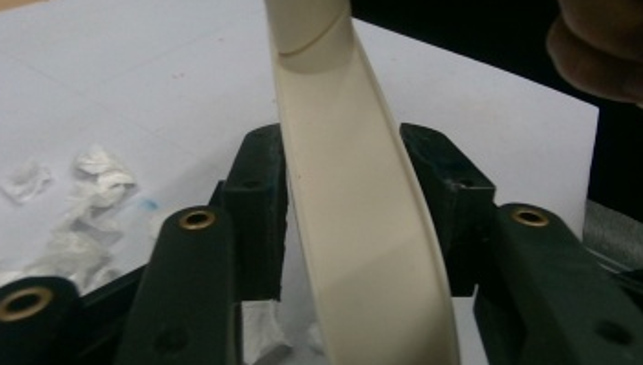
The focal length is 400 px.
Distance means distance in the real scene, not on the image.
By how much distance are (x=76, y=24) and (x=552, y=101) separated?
44.3cm

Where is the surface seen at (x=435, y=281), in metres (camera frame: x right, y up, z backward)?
(0.020, -0.017, -0.070)

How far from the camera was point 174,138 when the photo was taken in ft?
0.875

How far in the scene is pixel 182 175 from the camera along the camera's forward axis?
24.4 cm

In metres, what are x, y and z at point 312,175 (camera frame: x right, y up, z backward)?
(-0.002, 0.001, -0.081)

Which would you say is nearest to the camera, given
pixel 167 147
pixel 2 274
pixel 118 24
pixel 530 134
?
pixel 2 274

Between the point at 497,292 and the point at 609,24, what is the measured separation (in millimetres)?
88

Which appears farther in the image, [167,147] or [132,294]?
[167,147]

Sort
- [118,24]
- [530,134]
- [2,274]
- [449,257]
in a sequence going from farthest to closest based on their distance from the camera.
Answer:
[118,24]
[530,134]
[2,274]
[449,257]

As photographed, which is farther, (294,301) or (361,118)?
(294,301)

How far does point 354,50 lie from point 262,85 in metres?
0.244

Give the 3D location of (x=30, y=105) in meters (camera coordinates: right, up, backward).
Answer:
(-0.199, 0.053, -0.270)

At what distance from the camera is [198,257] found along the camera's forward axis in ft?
0.220

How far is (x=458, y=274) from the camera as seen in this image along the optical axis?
0.085m

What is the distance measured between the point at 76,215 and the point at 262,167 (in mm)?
172

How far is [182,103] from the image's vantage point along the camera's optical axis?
0.968ft

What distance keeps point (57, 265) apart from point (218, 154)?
0.109 m

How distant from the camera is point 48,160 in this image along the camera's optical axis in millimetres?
237

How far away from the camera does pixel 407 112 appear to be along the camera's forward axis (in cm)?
32.6

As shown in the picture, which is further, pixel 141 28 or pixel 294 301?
pixel 141 28

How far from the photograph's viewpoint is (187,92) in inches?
12.04

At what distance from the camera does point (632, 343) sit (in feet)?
0.169

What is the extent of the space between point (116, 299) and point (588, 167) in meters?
0.338
